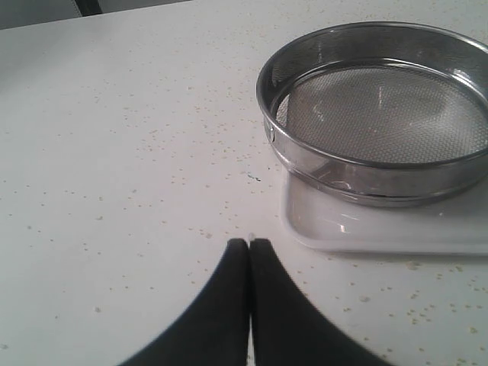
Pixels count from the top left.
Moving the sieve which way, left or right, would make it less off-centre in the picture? left
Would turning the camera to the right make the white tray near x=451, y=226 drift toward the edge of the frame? no
